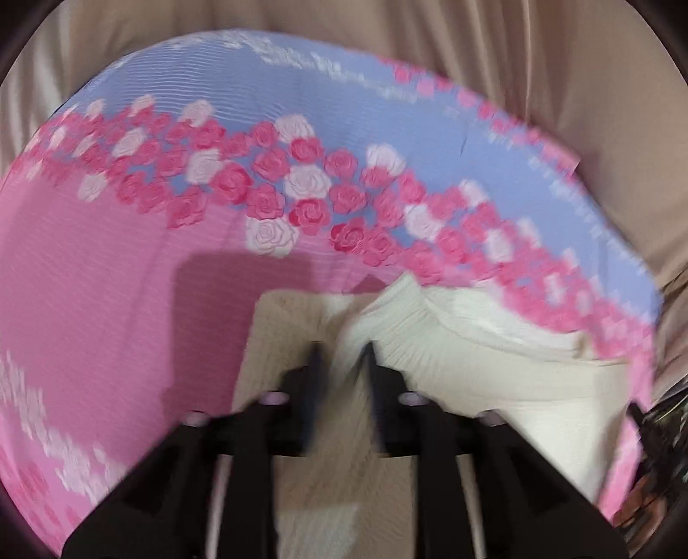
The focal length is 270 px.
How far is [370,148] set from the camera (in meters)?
0.20

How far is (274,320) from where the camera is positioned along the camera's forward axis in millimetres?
135

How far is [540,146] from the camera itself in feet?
1.03

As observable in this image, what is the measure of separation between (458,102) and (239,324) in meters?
0.36

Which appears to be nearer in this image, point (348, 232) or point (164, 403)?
point (164, 403)

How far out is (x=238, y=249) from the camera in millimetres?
145

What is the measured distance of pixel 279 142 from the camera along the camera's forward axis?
0.17 m

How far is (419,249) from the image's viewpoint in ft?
0.58

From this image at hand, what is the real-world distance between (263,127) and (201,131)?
0.05 m

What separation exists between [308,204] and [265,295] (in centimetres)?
6.7

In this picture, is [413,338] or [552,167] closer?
[413,338]

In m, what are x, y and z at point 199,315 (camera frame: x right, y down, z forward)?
(-0.077, 0.018, 0.127)

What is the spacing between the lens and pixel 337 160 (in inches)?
7.20

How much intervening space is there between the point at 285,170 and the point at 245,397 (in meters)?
0.14

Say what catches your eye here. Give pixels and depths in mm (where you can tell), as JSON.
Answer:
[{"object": "curtain", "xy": [559, 65]}, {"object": "cream knit sweater", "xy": [495, 370], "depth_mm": 160}]

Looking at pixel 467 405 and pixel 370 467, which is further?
pixel 467 405

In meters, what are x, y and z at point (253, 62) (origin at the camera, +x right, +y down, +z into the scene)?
(-0.093, -0.226, 0.193)

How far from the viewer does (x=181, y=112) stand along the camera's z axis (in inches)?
6.34
